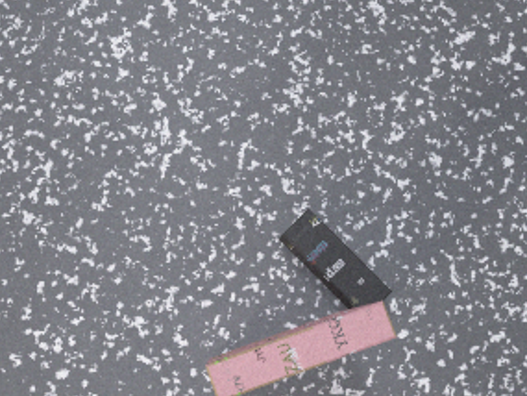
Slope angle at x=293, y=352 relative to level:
0°
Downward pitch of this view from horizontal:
78°
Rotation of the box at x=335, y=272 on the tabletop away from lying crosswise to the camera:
45°
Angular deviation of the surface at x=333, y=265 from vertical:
89°
